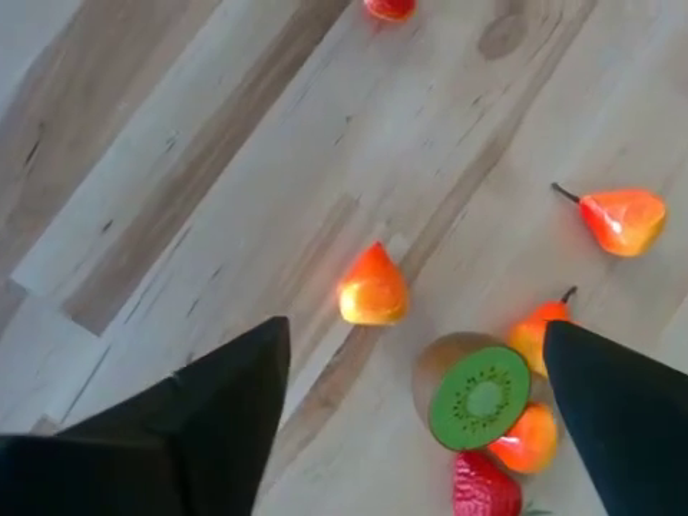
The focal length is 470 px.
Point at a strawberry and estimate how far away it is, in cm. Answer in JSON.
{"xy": [488, 489], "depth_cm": 19.9}
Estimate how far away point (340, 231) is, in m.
0.211
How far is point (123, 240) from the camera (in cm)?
19.7
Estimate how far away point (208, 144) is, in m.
0.201
